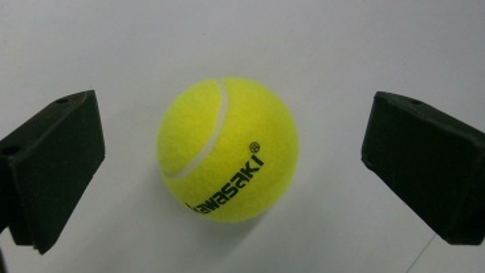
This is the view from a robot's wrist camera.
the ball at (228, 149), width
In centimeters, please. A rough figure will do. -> about 6cm
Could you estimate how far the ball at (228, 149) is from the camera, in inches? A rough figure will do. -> about 4in
